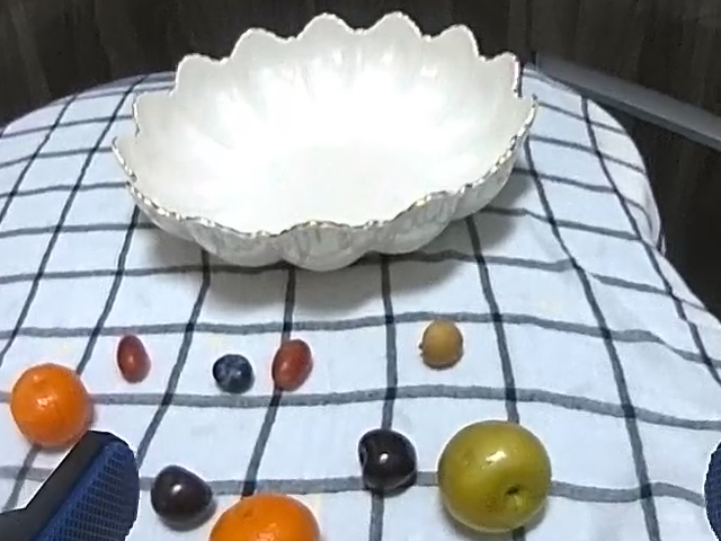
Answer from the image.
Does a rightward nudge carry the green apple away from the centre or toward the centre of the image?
away from the centre

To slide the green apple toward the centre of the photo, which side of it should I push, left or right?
right

